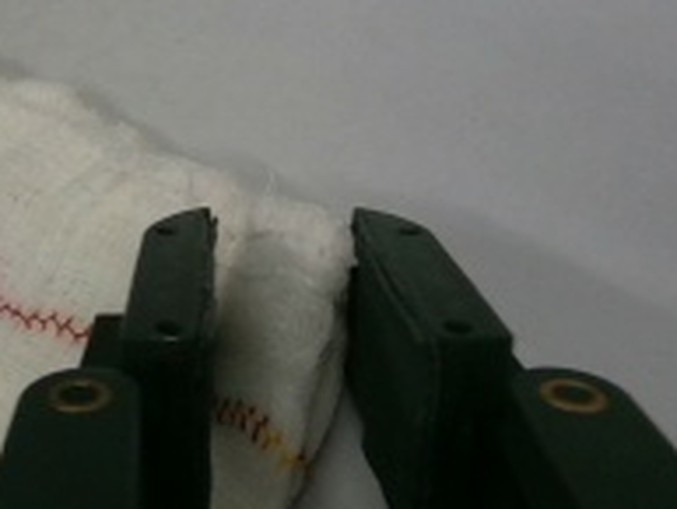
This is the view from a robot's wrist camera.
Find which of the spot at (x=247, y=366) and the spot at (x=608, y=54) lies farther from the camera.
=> The spot at (x=608, y=54).
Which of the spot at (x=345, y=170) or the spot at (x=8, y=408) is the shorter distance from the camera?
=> The spot at (x=8, y=408).
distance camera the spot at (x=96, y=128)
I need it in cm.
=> ~12.8 cm.
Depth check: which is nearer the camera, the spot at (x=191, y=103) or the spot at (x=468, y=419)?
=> The spot at (x=468, y=419).
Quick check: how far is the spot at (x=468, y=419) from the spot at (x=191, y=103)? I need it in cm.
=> ~8.5 cm.
